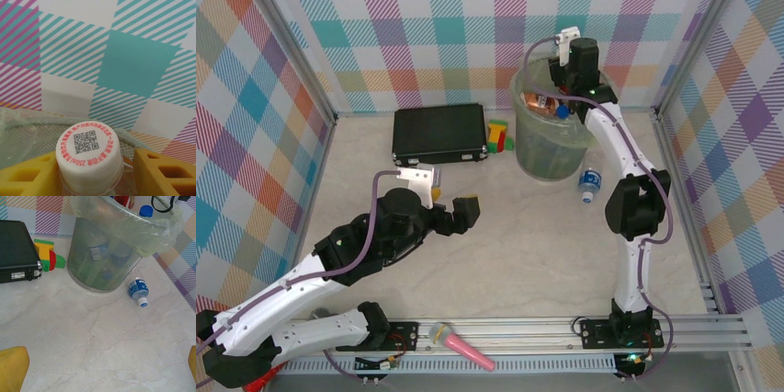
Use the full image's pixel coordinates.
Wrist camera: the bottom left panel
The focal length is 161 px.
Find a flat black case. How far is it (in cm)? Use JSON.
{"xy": [3, 251], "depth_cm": 41.4}
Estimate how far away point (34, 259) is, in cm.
43.8
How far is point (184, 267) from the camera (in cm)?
78.4
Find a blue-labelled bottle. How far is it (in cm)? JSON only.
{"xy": [138, 289], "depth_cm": 54.4}
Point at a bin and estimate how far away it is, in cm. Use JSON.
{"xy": [101, 261], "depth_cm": 43.0}
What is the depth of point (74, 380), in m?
0.358
